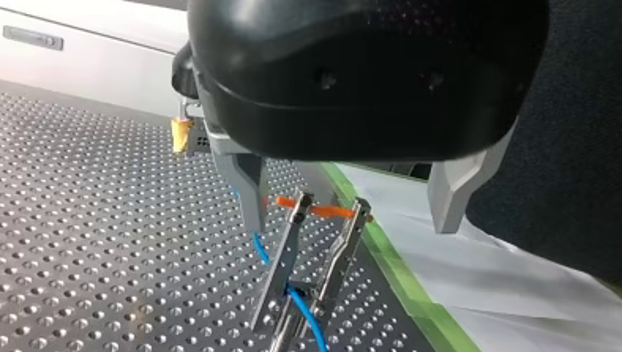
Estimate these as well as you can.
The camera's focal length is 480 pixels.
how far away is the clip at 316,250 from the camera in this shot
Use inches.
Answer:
20 in.
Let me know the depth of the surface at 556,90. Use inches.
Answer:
30 in.
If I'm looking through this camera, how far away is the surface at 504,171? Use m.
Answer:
0.82 m.
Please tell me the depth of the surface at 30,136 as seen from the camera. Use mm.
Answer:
550 mm.
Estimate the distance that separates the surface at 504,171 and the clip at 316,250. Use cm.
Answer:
47 cm.
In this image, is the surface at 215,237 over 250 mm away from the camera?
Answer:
Yes.
